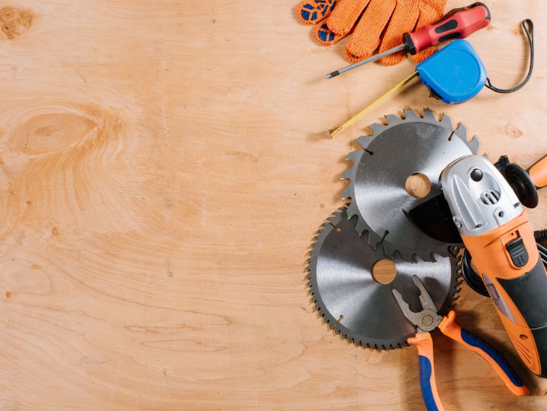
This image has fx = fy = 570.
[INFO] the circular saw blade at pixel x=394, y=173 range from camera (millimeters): 696
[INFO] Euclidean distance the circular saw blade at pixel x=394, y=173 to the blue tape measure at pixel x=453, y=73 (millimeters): 139
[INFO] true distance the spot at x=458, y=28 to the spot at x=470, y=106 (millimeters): 97
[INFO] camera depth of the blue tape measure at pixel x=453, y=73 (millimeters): 683
